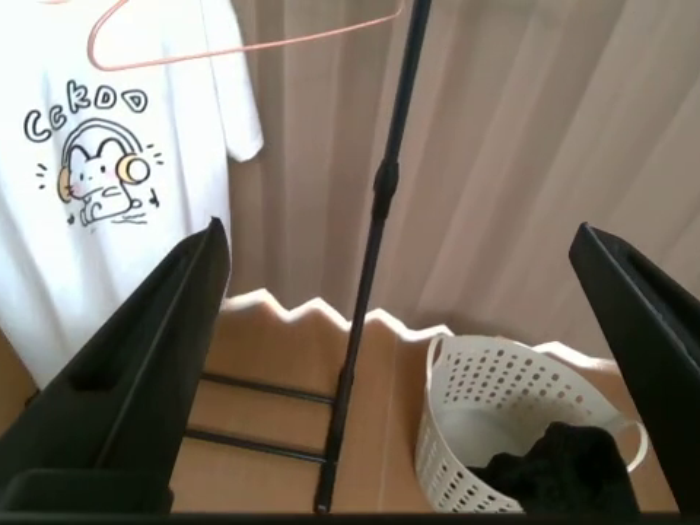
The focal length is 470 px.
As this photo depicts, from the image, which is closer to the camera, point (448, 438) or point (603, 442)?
point (603, 442)

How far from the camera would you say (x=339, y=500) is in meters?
1.144

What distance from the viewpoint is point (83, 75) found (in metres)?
0.616

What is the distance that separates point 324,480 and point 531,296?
2.503 feet

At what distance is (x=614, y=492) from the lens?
83.8 centimetres

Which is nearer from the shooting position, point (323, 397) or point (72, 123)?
point (72, 123)

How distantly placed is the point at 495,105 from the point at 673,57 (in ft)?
1.058

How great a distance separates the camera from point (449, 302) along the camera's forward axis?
4.623 feet

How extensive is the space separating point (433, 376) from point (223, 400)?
60.1cm

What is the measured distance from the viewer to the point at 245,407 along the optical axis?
1287mm

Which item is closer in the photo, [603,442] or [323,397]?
[603,442]

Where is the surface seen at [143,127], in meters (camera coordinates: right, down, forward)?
(-0.304, -0.199, 0.701)

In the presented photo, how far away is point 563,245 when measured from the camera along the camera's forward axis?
1.188 meters

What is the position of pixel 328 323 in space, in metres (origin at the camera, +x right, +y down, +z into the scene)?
(-0.065, 0.198, 1.529)

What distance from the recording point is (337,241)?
130.7 centimetres

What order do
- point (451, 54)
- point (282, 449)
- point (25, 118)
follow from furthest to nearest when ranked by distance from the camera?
point (282, 449) → point (451, 54) → point (25, 118)

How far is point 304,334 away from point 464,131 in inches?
31.56

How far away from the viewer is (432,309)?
1444 millimetres

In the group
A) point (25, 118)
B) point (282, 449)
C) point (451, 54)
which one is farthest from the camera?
point (282, 449)

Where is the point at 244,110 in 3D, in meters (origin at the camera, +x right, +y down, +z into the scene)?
(-0.179, -0.259, 0.805)

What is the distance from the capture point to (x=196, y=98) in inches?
29.02

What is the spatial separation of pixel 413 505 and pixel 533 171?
85.6 centimetres

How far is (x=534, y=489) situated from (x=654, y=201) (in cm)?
70.2
